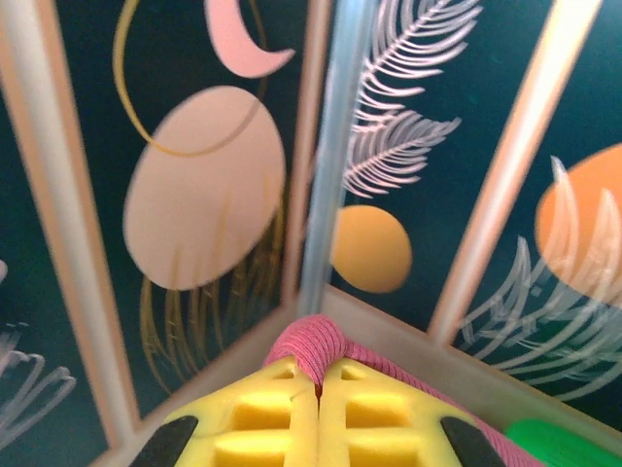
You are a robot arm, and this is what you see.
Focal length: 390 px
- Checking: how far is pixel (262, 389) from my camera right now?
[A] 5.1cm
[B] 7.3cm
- [B] 7.3cm
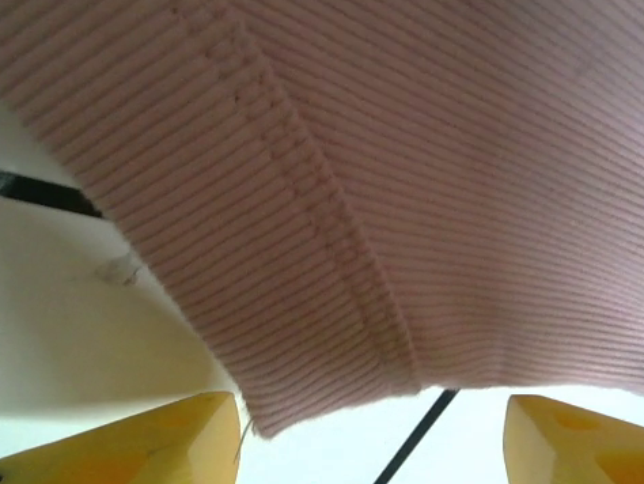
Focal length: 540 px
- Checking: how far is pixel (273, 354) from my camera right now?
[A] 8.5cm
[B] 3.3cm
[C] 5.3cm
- [A] 8.5cm
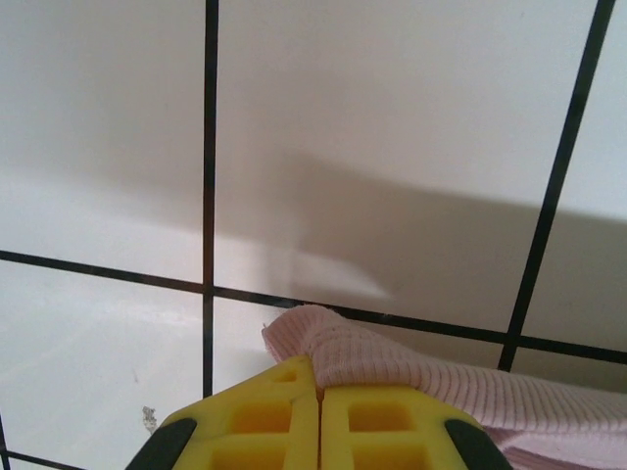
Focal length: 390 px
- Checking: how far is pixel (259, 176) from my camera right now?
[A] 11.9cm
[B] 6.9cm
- [A] 11.9cm
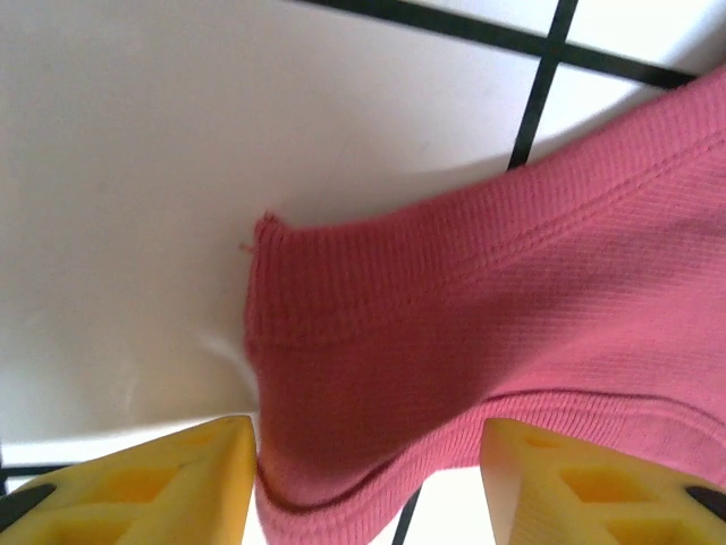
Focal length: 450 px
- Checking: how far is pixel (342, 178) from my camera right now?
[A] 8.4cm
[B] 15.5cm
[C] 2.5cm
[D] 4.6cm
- [A] 8.4cm
